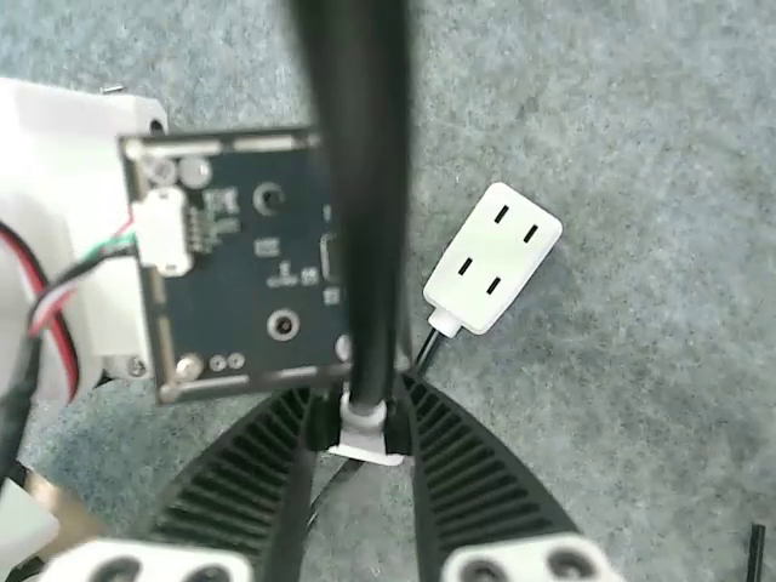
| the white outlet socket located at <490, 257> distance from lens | 193mm |
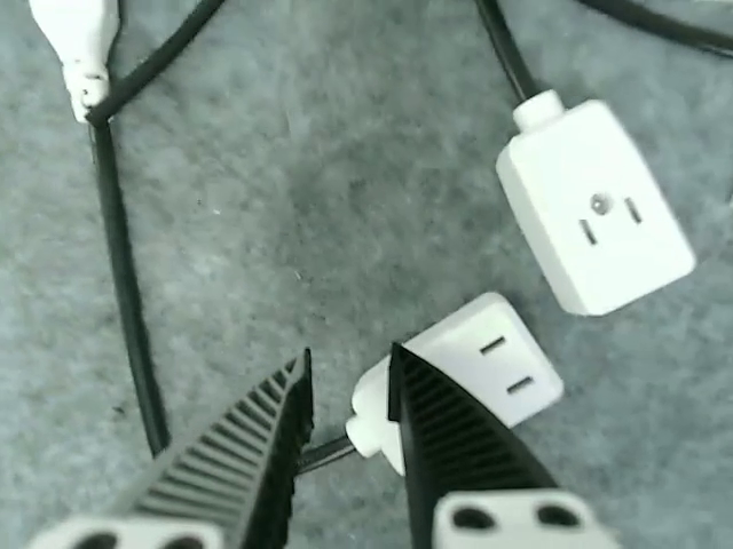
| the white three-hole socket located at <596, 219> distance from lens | 127mm |
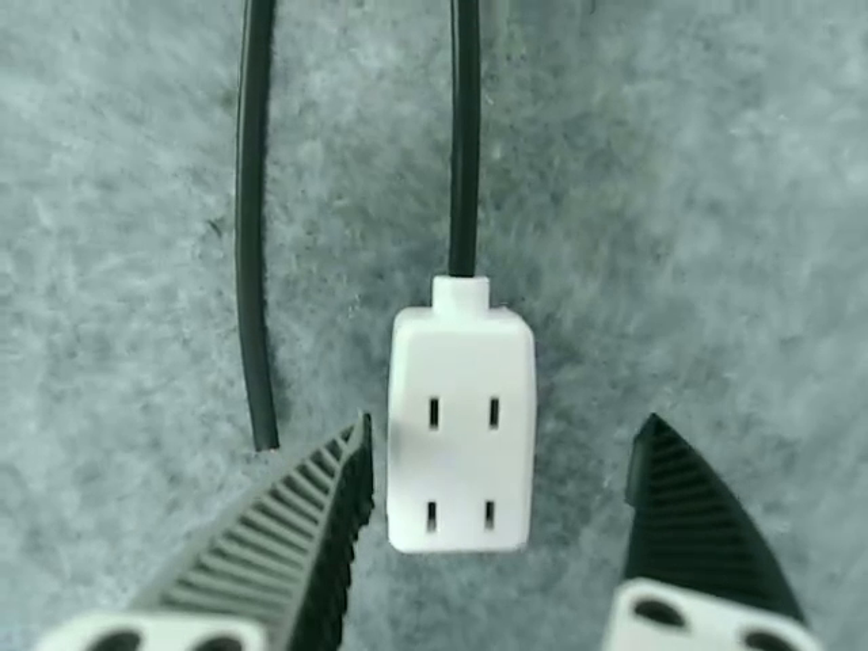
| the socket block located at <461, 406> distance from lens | 121mm |
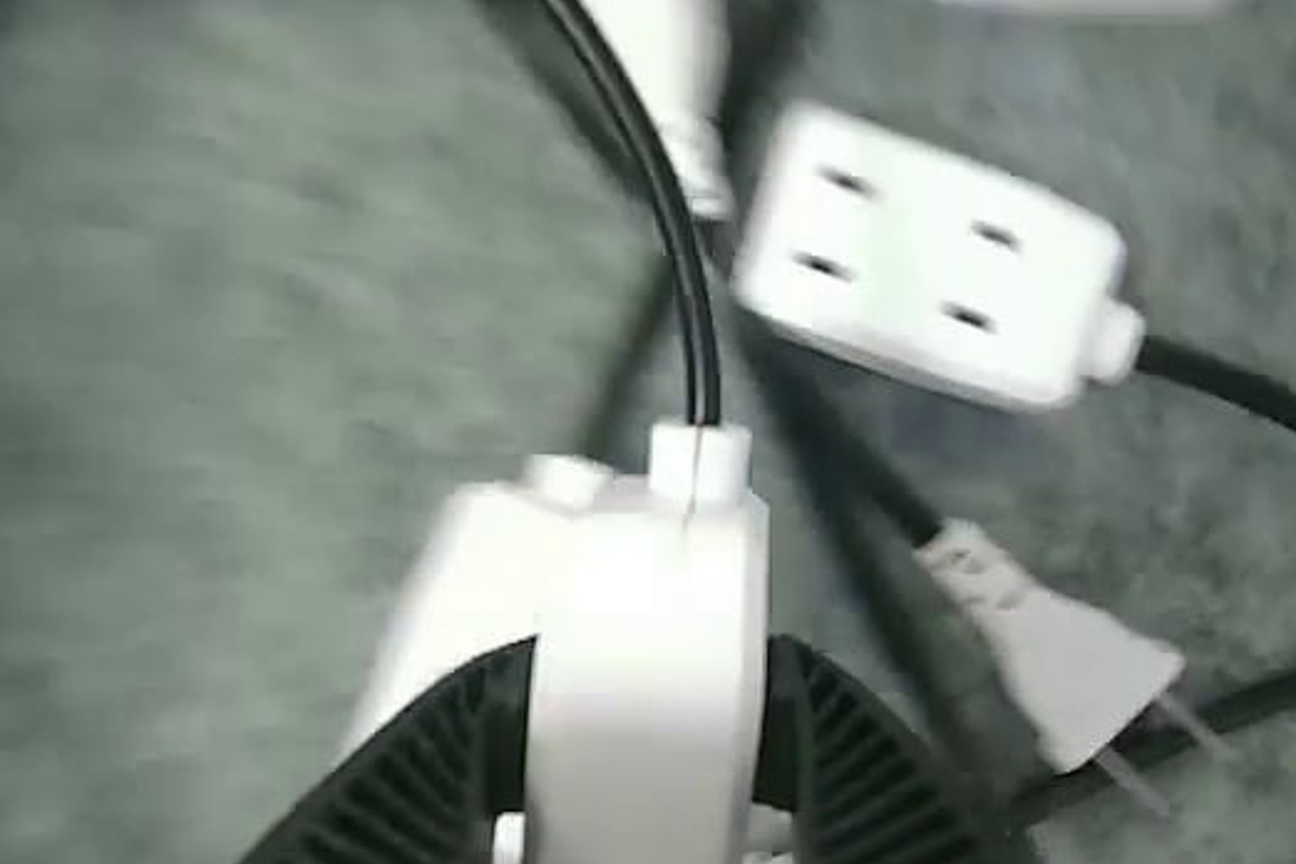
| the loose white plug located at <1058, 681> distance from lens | 170mm |
